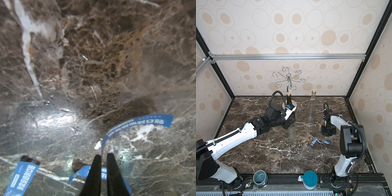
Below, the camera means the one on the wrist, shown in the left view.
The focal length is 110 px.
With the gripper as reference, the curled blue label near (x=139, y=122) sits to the right.
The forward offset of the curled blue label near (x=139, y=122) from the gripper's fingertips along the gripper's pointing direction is 0.8 inches.
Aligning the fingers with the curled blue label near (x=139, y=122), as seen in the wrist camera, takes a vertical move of 0.9 inches up.
